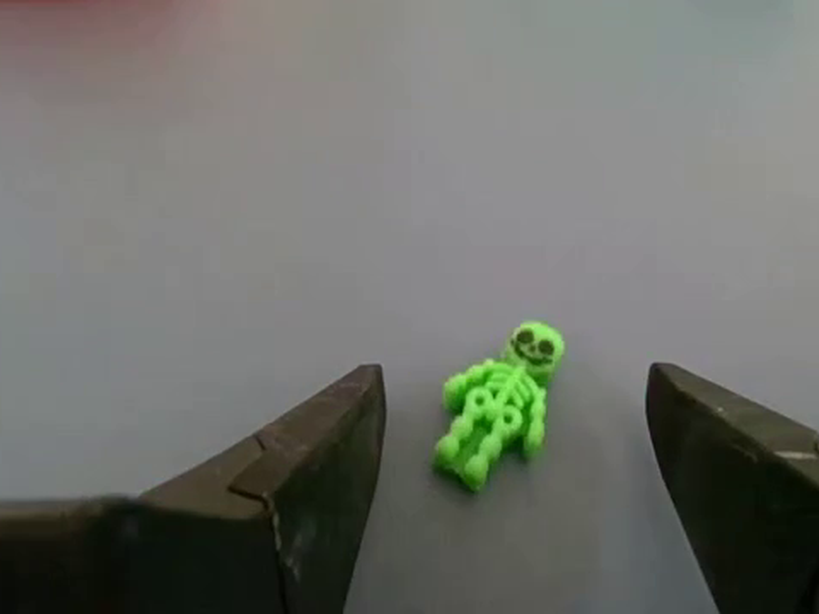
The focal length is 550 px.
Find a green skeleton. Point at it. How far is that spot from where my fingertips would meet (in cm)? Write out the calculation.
Where the fingertips would meet: at (517, 400), depth ≈ 10.9 cm
Green skeleton: at (500, 415), depth ≈ 10.3 cm
Forward = object depth - fingertip depth = 10.3 - 10.9 = -0.6 cm
Right of the fingertips ≈ -0.4 cm
Down from the fingertips ≈ 0.2 cm
Distance = √(forward² + right² + down²) = √((-0.6)² + (-0.4)² + 0.2²) = 0.7 cm
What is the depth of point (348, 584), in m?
0.087
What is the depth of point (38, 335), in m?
0.115
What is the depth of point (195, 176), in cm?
14.6
